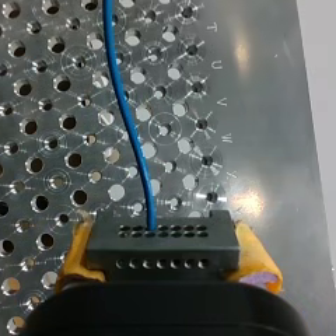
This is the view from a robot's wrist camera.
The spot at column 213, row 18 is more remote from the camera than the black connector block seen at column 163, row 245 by 0.129 metres.
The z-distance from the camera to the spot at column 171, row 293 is 0.075 metres.
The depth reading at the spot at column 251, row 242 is 0.112 metres.
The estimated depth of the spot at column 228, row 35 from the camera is 0.231 metres.
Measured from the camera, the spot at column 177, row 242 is 0.103 metres away.
